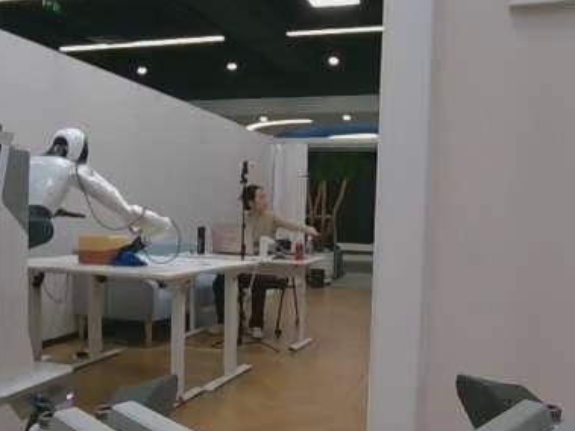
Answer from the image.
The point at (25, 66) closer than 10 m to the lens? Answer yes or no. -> yes
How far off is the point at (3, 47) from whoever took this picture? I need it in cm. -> approx. 407.9 cm
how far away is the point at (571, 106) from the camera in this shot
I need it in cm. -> approx. 68.4 cm
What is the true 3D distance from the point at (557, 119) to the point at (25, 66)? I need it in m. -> approx. 4.252 m
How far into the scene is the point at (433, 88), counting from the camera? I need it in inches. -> approx. 28.9 in
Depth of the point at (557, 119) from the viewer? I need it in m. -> approx. 0.689 m
